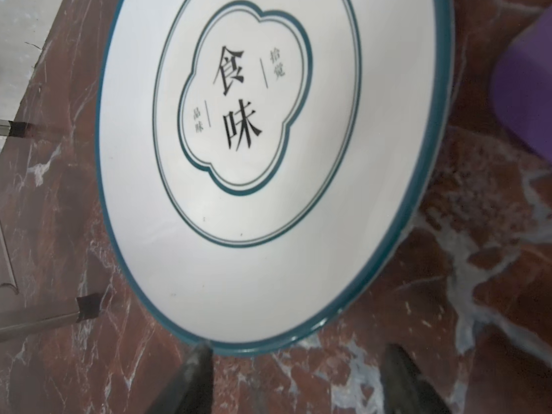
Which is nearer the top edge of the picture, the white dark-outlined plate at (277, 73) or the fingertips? the white dark-outlined plate at (277, 73)
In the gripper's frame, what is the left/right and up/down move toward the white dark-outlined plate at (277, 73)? left by 5 mm, up by 56 mm
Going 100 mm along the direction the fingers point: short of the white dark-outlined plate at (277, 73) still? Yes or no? no
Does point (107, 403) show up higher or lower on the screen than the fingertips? lower
